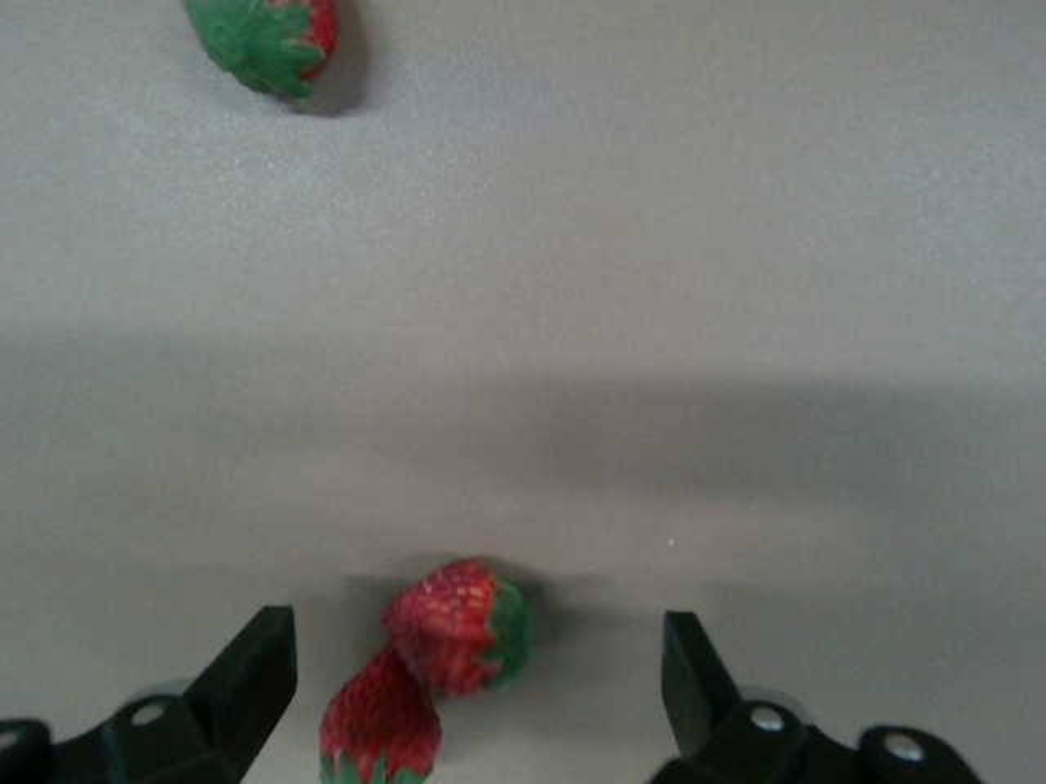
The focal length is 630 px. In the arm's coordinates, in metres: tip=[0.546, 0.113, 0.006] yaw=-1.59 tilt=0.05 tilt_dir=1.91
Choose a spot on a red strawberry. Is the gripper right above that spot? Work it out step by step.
Red strawberry: at (460, 628)
Spot straight below the gripper: (485, 624)
Offset right in the image ≈ -0.006 m
Offset up in the image ≈ 0.002 m
Image right, in the arm's axes = (cos(yaw), sin(yaw)) = (cos(-1.59), sin(-1.59)) = (-0.019, -1.000)
Image up, in the arm's axes = (-sin(yaw), cos(yaw)) = (1.000, -0.019)
Move = offset right × image right + offset up × image up = -0.006 × (-0.019, -1.000) + 0.002 × (1.000, -0.019) = (0.002, 0.006) m
New position = tip + move = (0.546, 0.113) + (0.002, 0.006) = (0.548, 0.119) m
Distance to move = √(0.002² + 0.006²) = 0.006 m
Lined up (within 0.02 m)? 0.006 < 0.02, so yes
